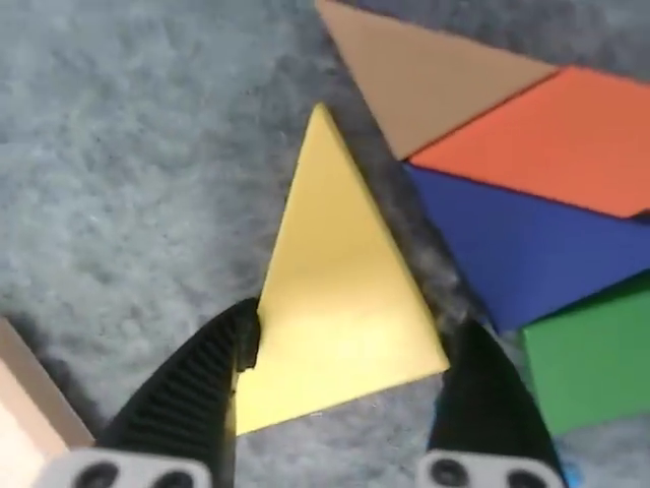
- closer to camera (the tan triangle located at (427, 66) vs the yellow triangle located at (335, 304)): the tan triangle
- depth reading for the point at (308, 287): 0.109 m
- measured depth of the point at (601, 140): 0.089 m
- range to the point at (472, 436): 0.081 m
